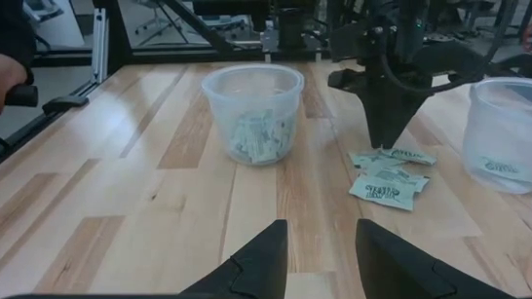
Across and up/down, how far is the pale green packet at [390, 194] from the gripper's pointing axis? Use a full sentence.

It's 8.4 cm right and 7.0 cm down in the gripper's frame.

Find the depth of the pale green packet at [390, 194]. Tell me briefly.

It's roughly 30.9 cm from the lens.

